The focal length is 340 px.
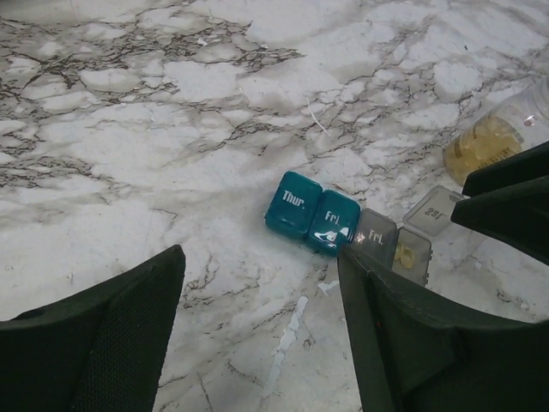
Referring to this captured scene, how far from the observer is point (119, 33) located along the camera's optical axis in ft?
0.863

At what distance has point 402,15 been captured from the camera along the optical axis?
1.224 ft

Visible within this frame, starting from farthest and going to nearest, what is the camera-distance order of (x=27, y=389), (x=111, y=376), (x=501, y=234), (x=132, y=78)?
(x=132, y=78) > (x=501, y=234) > (x=111, y=376) > (x=27, y=389)

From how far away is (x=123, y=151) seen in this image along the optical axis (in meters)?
0.225

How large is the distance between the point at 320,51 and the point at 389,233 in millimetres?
189

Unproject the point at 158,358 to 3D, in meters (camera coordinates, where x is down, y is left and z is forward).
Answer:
(0.051, 0.041, 0.115)

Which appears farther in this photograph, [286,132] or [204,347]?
[286,132]

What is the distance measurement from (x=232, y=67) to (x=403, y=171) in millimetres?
167

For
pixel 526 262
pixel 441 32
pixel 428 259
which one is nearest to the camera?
pixel 428 259

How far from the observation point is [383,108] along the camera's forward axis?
30.5 cm

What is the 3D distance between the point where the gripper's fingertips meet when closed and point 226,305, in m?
0.070

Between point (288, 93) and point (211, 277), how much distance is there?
0.544 ft

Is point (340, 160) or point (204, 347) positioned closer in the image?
point (204, 347)

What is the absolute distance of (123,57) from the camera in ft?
0.835

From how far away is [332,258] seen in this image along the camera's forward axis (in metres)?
0.232

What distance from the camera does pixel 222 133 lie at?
0.250 metres

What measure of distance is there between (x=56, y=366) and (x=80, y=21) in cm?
28.7

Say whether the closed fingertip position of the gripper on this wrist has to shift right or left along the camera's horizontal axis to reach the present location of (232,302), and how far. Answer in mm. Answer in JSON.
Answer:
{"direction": "left", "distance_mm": 20}

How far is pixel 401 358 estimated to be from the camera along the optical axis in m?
0.079

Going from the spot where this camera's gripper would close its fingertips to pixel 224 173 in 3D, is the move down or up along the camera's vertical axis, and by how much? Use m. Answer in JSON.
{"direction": "up", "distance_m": 0.044}

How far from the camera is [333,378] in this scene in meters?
0.201

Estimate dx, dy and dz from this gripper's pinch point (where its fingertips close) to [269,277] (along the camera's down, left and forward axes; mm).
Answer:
(25, -2, 67)

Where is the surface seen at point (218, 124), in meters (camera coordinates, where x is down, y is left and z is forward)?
(-0.065, 0.045, 0.253)

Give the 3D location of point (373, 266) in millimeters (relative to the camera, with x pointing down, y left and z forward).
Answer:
(19, -32, 114)

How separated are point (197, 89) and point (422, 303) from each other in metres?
0.234

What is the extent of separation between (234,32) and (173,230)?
0.191 m
